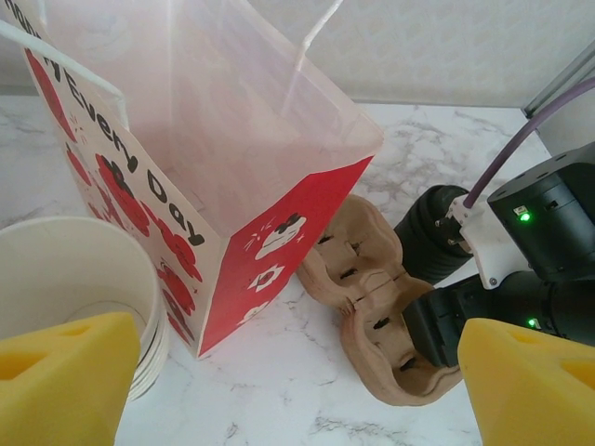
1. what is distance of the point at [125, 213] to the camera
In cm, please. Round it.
24 cm
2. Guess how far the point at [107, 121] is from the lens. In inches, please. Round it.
7 in
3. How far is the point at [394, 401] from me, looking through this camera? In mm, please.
317 mm
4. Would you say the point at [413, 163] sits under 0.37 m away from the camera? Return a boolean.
false
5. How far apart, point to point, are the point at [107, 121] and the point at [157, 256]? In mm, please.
103 mm
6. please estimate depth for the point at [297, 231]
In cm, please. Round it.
24 cm
